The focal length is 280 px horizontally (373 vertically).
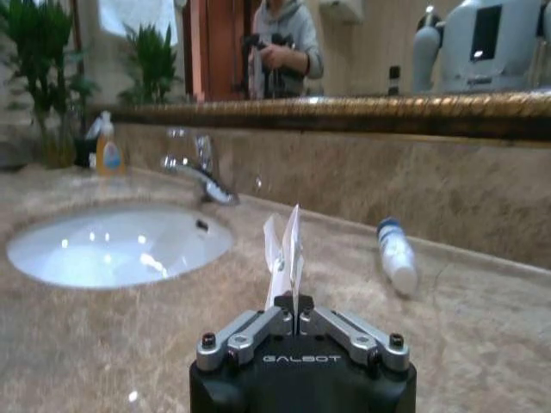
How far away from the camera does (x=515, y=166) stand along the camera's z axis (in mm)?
385

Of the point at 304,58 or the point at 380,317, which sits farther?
the point at 304,58

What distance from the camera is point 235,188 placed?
73.3cm

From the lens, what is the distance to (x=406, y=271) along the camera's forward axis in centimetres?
30.9

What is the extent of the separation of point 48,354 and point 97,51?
1.35 metres

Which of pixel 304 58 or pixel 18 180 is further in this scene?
pixel 304 58

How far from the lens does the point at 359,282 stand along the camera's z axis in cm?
34.9

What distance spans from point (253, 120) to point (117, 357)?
506 millimetres

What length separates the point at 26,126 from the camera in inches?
38.06

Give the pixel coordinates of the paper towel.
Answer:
(285, 249)

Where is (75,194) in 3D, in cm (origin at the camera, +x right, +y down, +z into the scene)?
(-52.8, -3.4, 72.5)

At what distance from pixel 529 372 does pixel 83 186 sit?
966 mm

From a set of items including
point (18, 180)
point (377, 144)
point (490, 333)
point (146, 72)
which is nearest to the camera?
point (490, 333)

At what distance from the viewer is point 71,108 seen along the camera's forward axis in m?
1.03

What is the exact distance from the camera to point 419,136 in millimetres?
453

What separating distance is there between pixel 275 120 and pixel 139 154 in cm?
63.1

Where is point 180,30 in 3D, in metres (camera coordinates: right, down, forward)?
(-0.537, -0.753, 1.538)

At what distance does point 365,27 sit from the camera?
2.73 meters
